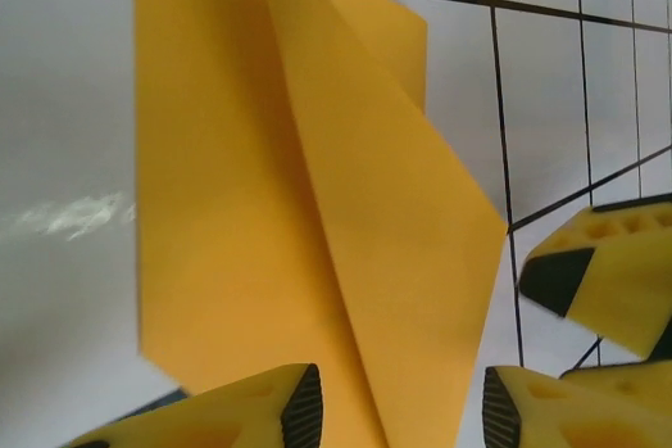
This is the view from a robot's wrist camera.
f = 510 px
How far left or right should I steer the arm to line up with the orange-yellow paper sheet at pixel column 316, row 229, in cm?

2.5 centimetres to the left

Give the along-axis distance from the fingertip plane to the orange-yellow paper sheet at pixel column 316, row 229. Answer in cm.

roughly 6.0 centimetres

